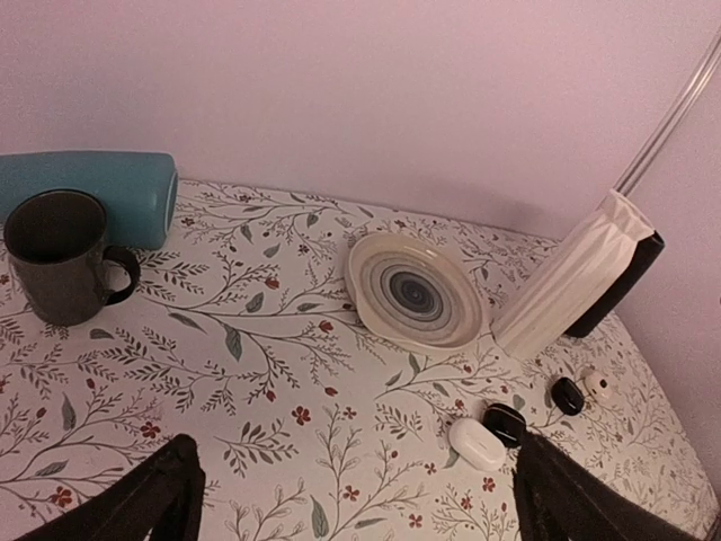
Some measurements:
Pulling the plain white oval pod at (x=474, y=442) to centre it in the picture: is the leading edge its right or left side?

left

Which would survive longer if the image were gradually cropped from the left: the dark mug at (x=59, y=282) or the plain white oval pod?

the plain white oval pod

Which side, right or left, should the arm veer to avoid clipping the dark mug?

right

